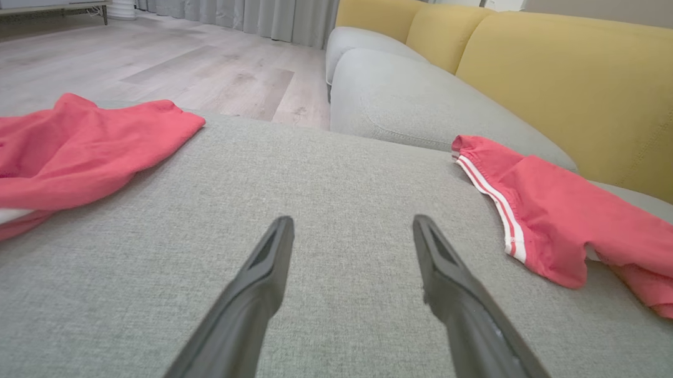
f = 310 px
[request] The spot at pixel (294, 150) and the spot at pixel (539, 299): which is further from the camera? Reply in plain English.
[reply] It would be the spot at pixel (294, 150).
[request] Along the viewing direction, how far away is the spot at pixel (497, 62)? Reply in plain English.
[reply] Depth: 121.5cm.
[request] Need depth of the spot at pixel (107, 220) from the camera. Reply in plain English.
[reply] Maybe 20.7cm.
